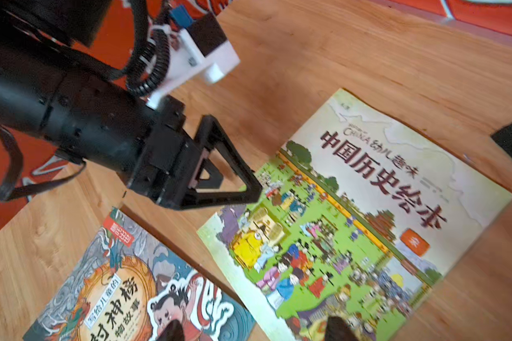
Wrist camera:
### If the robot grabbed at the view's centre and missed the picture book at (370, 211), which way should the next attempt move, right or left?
Right.

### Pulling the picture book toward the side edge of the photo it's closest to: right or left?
Right.

